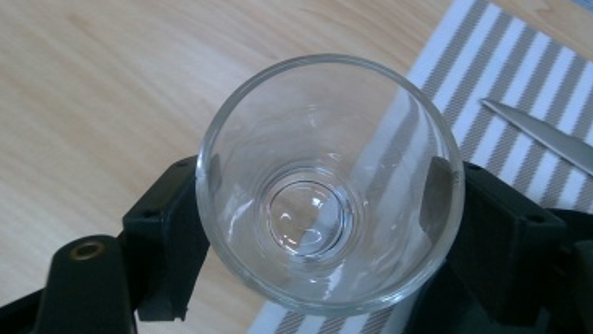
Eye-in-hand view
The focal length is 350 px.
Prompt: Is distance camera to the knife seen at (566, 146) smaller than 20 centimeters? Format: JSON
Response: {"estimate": false}

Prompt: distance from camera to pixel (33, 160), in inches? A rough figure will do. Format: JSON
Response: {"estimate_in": 9}

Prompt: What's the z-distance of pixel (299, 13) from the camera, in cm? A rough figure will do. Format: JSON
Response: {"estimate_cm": 27}

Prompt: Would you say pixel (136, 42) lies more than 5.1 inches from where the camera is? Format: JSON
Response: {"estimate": true}

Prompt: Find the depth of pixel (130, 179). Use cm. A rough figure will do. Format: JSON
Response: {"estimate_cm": 23}

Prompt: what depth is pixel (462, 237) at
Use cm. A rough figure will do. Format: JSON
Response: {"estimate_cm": 9}

